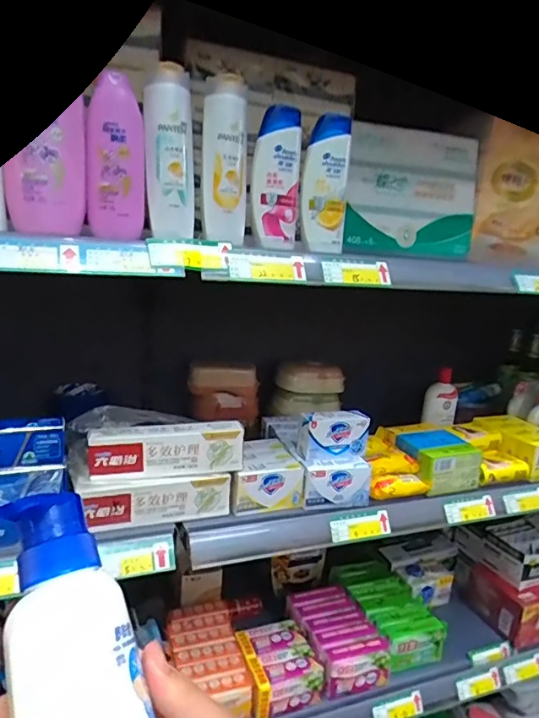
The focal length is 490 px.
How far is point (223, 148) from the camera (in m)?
0.542
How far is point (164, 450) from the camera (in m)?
0.615
